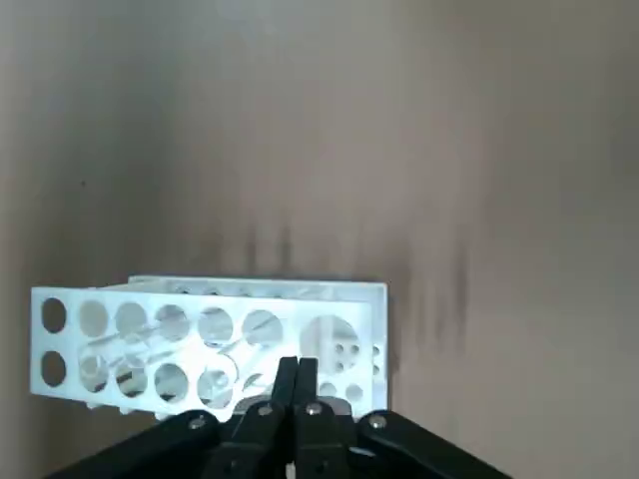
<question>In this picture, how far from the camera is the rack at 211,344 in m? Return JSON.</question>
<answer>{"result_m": 0.217}</answer>
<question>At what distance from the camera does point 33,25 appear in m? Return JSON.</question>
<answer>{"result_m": 0.376}</answer>
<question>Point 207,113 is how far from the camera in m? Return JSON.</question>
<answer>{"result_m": 0.325}</answer>
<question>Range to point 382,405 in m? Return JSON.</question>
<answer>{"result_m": 0.282}</answer>
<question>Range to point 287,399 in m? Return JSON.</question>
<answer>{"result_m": 0.119}</answer>
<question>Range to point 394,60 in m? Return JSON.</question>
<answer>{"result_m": 0.287}</answer>
